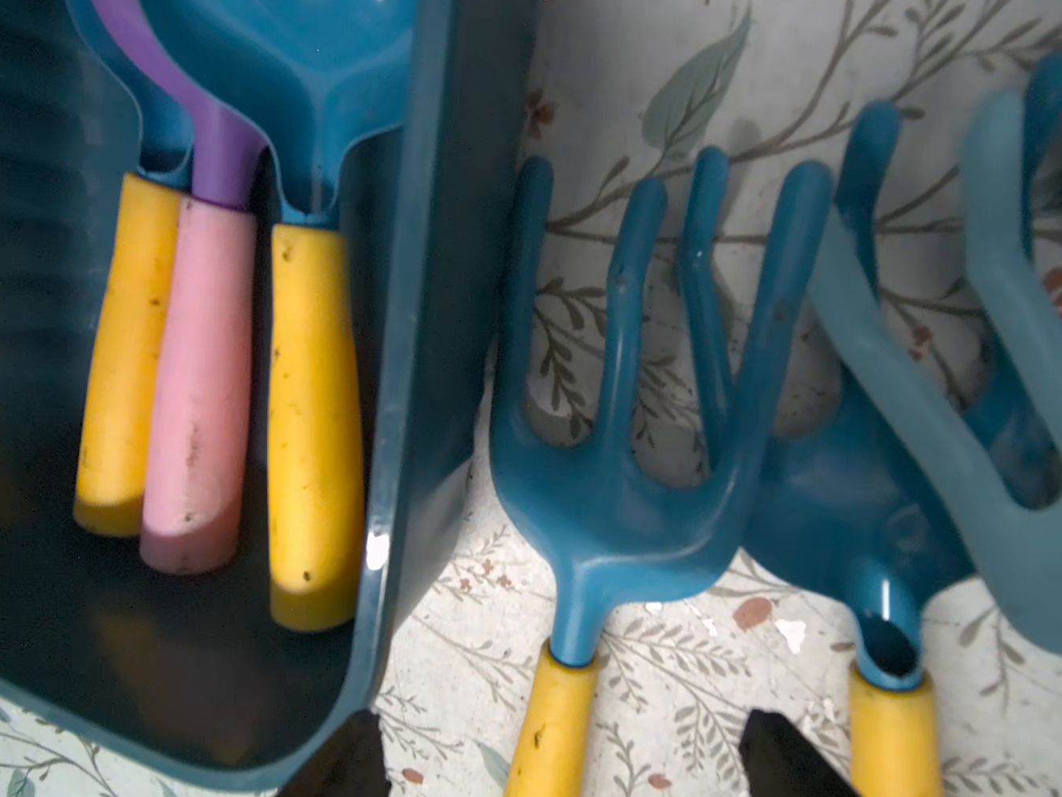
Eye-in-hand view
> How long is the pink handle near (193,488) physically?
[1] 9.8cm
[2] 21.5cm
1
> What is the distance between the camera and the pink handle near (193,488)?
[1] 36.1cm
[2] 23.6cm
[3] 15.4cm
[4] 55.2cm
3
